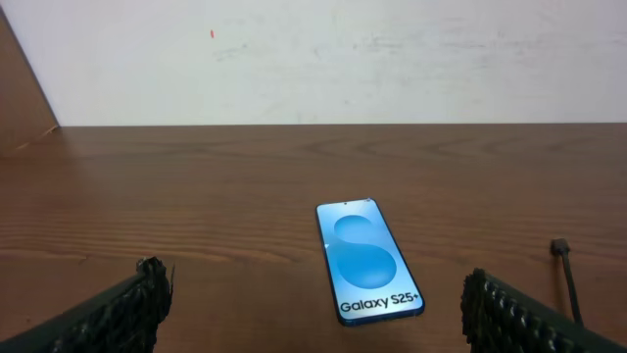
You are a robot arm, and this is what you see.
how far forward must the claw go to be level with the phone near (377, 295)
Options: 69 mm | 250 mm | 131 mm | 36 mm
=> 131 mm
In the end effector's frame, where vertically is the phone near (377, 295) compared with the gripper's line of pointing?
Options: up by 141 mm | down by 141 mm
=> down by 141 mm
Operator question: is the phone near (377, 295) to the gripper's left in this view?
Options: No | Yes
=> No
